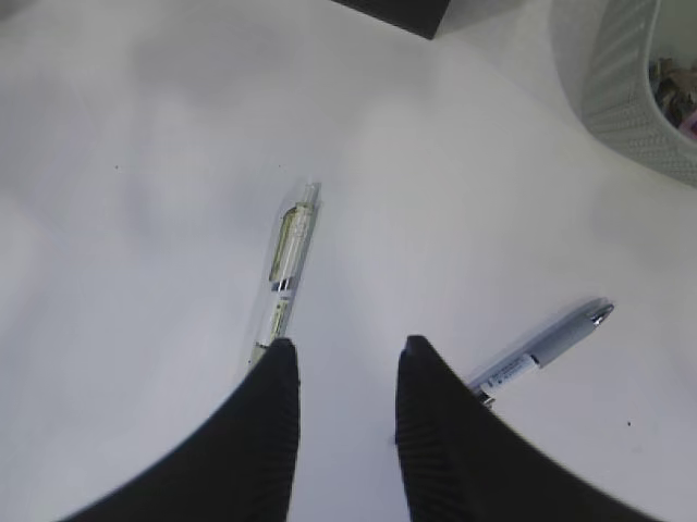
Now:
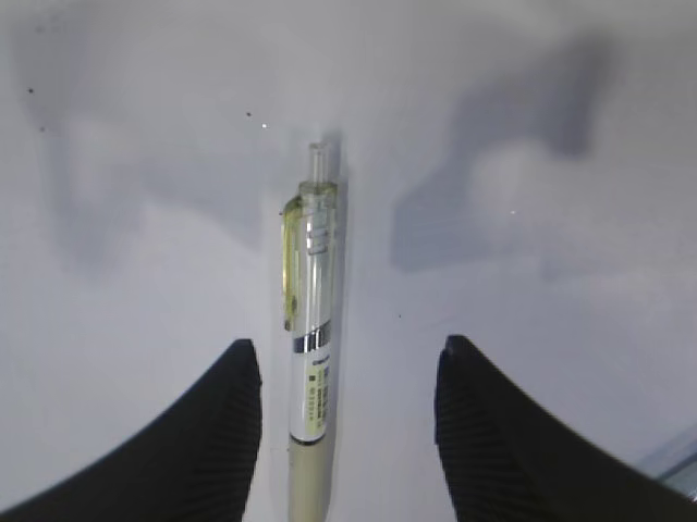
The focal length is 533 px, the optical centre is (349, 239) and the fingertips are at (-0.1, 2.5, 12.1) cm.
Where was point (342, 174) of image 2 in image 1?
[317, 202]
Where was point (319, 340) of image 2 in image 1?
[287, 285]
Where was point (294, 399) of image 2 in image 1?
[265, 318]
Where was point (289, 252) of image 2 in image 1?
[281, 238]
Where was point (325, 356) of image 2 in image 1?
[288, 295]
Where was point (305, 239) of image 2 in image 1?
[293, 228]
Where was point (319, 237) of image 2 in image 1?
[301, 228]
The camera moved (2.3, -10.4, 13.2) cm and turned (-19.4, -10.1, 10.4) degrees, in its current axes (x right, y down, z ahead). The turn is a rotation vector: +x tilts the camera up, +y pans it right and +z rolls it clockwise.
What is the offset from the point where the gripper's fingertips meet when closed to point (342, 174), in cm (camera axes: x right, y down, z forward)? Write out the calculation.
Match in image 1: (317, 202)
Lens distortion: small
With the camera's turn undone = (317, 202) rotated by (19.4, 10.1, -10.4) degrees = (389, 7)
Parallax in y = 7 - 174 = -167 px
Pixels from centre = 7 - 239 = -232 px
Depth = (focal length * move down - pixels from centre * move ahead) / parallax = (533 * (-10.4) - (-232) * 13.2) / (-167) = (-5543.2 - (-3062.4)) / (-167) = -2480.8 / (-167) = 14.9 cm
Right of the camera = (x - centre x) * depth / focal length = (342 - 349) * 14.9 / 533 = -0.2 cm
Down from the camera = (y - centre y) * depth / focal length = (174 - 239) * 14.9 / 533 = -1.8 cm
From the fingertips = (right, down, depth) - fingertips = (-0.2, -1.8, 14.9) - (-0.1, 2.5, 12.1) = (-0.1, -4.3, 2.8) cm
Between the fingers? no
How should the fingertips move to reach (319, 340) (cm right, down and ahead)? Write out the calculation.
Match in image 1: (287, 285)
Lens distortion: small
With the camera's turn undone = (287, 285) rotated by (19.4, 10.1, -10.4) degrees = (374, 104)
Parallax in y = 104 - 340 = -236 px
Pixels from centre = 104 - 239 = -135 px
Depth = (focal length * move down - pixels from centre * move ahead) / parallax = (533 * (-10.4) - (-135) * 13.2) / (-236) = (-5543.2 - (-1782)) / (-236) = -3761.2 / (-236) = 15.9 cm
Right of the camera = (x - centre x) * depth / focal length = (319 - 349) * 15.9 / 533 = -0.9 cm
Down from the camera = (y - centre y) * depth / focal length = (340 - 239) * 15.9 / 533 = 3.0 cm
From the fingertips = (right, down, depth) - fingertips = (-0.9, 3.0, 15.9) - (-0.1, 2.5, 12.1) = (-0.8, 0.5, 3.8) cm
Between the fingers? no
